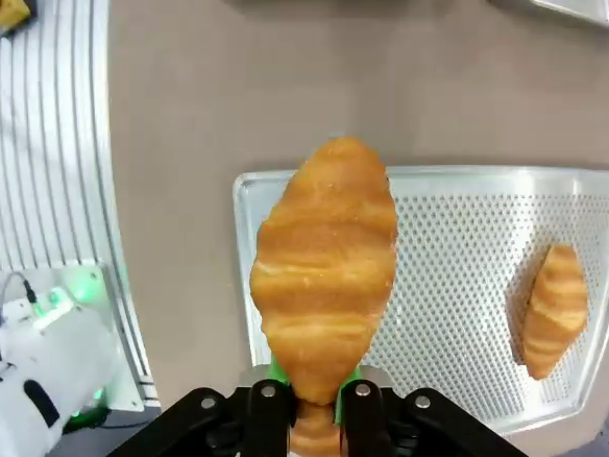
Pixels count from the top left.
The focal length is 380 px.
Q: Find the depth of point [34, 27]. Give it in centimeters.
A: ~38.4 centimeters.
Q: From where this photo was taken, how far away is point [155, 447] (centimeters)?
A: ~7.7 centimeters.
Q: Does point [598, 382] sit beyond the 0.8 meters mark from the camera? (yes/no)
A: No.
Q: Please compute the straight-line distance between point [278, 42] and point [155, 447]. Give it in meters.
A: ~0.284 meters.
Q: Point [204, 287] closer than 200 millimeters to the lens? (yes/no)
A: No.
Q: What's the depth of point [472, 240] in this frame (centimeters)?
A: ~31.4 centimeters.
